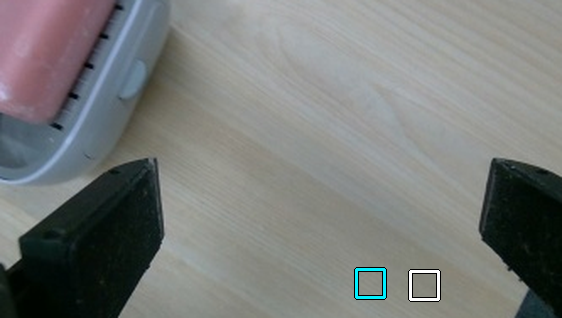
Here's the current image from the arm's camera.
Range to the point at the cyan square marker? roughly 21.6 cm
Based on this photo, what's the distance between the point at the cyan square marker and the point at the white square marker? roughly 3.3 cm
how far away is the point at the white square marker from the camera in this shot roughly 21.6 cm
